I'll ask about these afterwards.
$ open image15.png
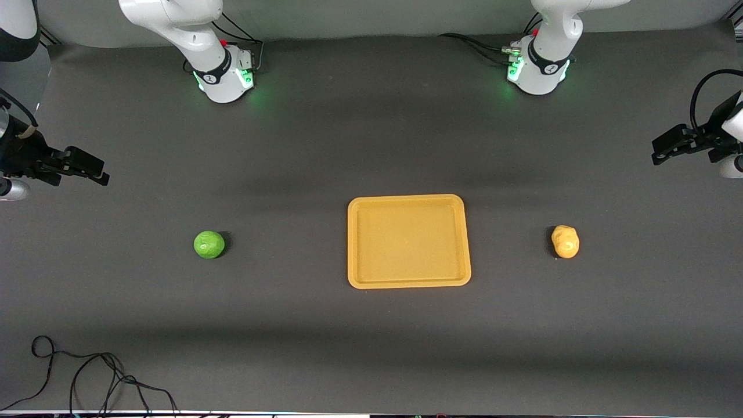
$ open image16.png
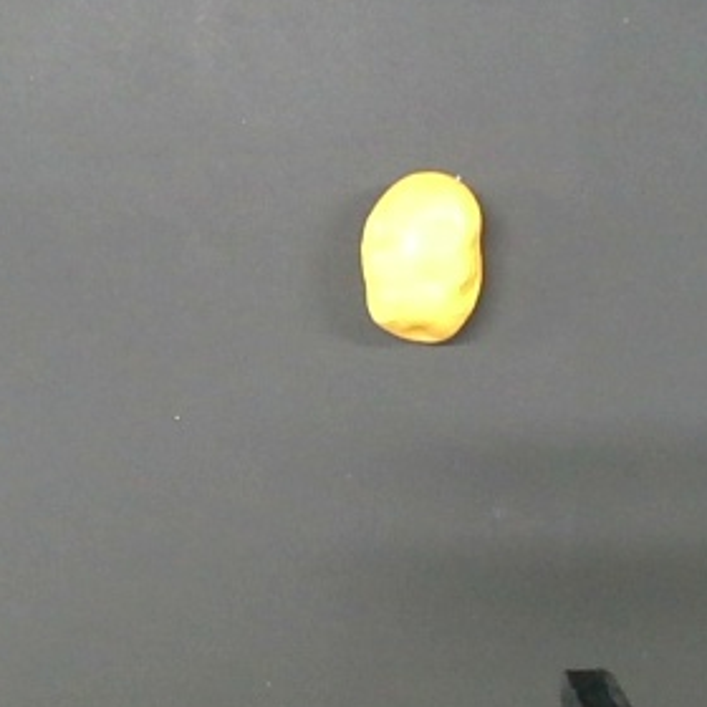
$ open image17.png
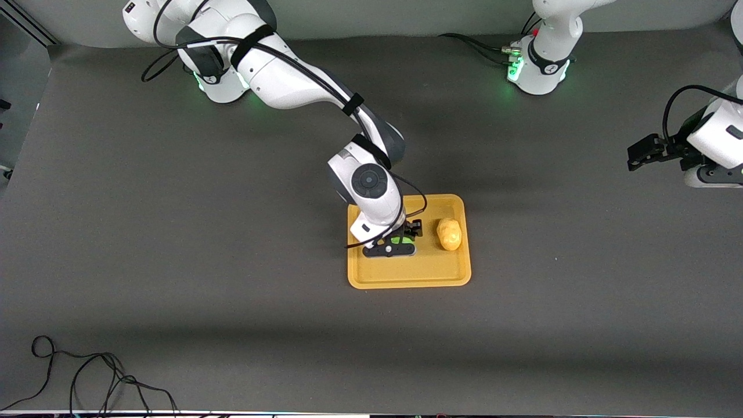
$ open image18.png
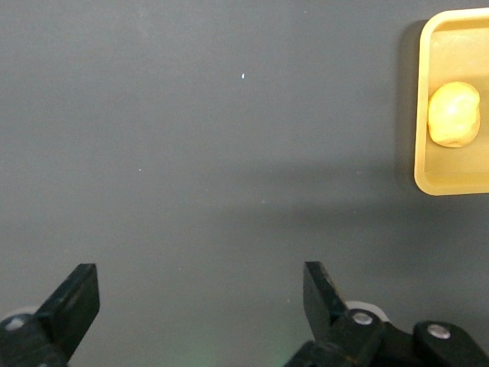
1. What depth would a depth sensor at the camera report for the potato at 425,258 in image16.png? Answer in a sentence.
The depth of the potato at 425,258 in image16.png is 52.6 centimetres.
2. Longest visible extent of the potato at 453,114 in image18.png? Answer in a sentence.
The maximum extent of the potato at 453,114 in image18.png is roughly 9.2 centimetres.
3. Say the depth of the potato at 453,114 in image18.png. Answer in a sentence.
The potato at 453,114 in image18.png has a depth from the camera of 47.6 centimetres.
